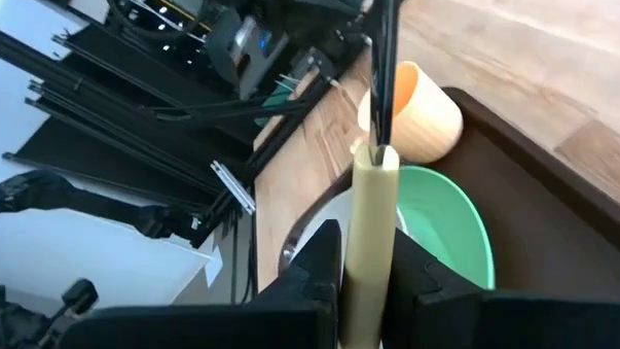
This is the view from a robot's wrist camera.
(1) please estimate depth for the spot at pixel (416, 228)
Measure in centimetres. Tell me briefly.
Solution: Along the camera's viewing axis, the spot at pixel (416, 228) is 34.9 cm out.
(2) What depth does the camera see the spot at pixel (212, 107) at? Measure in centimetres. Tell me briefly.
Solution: Looking through the camera, the spot at pixel (212, 107) is about 77.4 cm away.
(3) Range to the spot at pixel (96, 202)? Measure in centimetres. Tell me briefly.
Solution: The spot at pixel (96, 202) has a depth from the camera of 72.7 cm.
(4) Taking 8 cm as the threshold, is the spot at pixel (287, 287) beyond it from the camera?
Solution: No.
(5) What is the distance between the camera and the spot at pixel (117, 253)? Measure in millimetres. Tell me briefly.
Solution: The spot at pixel (117, 253) is at a depth of 3029 mm.
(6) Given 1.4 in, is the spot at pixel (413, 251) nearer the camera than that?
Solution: No.
